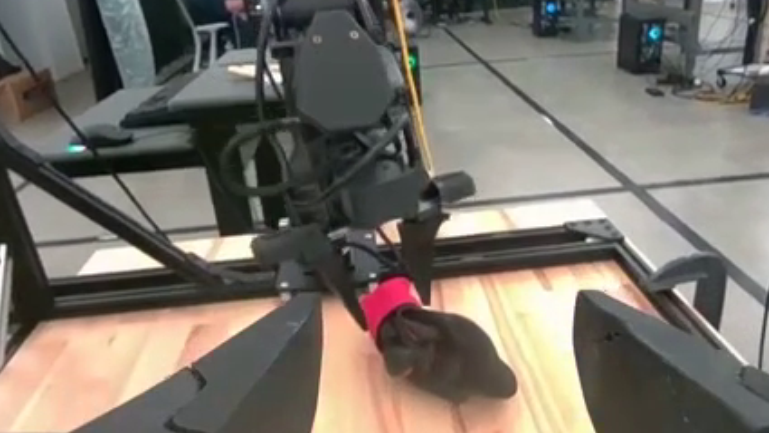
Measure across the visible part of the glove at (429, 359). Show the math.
Real size ≈ 7.9 cm
Endpoints: (413, 385), (459, 316)
Size in the image = √((459 - 413)² + (385 - 316)²) = 83 px
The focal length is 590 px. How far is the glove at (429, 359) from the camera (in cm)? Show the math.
Distance = focal length · real size / size in the image = 590 · 7.9 / 83 = 56.2 cm
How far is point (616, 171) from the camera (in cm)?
329.3
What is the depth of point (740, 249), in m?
2.418
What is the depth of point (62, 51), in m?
5.428
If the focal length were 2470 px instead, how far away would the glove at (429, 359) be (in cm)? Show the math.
Distance = focal length · real size / size in the image = 2470 · 7.9 / 83 = 235.1 cm
